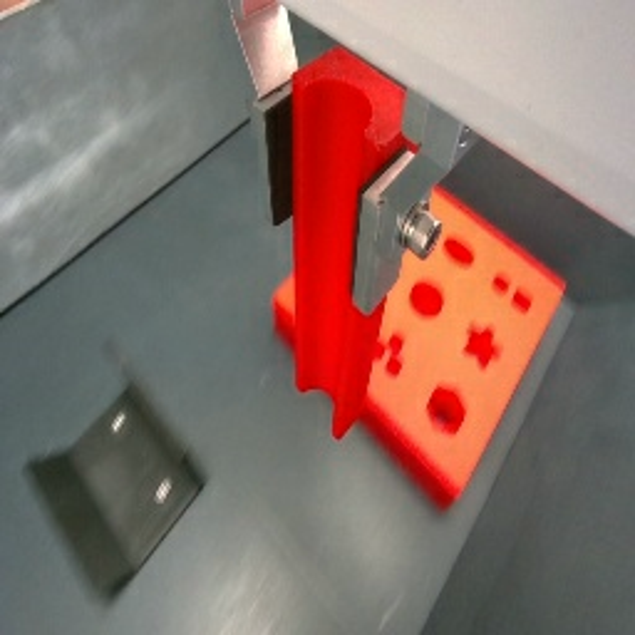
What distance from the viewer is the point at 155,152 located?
0.53 meters

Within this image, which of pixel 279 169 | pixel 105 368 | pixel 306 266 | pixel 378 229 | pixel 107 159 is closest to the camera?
pixel 378 229

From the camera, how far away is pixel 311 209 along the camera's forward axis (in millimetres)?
155

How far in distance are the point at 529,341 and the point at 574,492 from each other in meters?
0.12

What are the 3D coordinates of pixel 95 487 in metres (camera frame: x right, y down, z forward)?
(-0.205, 0.122, 0.367)

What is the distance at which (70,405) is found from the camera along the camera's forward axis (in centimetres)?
40.9

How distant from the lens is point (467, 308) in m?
0.41

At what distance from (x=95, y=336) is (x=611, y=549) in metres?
0.51

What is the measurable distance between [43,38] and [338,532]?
55.0cm

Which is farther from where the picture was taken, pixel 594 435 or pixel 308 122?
pixel 594 435

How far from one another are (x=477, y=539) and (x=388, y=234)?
312mm

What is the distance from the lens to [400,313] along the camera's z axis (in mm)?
406

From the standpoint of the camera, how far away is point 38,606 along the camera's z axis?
33.2cm

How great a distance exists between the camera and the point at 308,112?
13.3cm

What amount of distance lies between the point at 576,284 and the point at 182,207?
0.51 meters

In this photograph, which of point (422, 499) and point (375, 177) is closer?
point (375, 177)

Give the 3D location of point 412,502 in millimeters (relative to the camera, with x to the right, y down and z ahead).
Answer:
(100, 135, 375)

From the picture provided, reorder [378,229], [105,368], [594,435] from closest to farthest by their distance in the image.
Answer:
[378,229], [594,435], [105,368]

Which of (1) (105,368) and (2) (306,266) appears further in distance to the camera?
(1) (105,368)

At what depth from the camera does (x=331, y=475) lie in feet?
1.26

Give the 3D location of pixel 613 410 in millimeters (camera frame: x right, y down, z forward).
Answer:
(280, 64, 353)

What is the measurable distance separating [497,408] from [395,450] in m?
0.10

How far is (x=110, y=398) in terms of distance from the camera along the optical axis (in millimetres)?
414
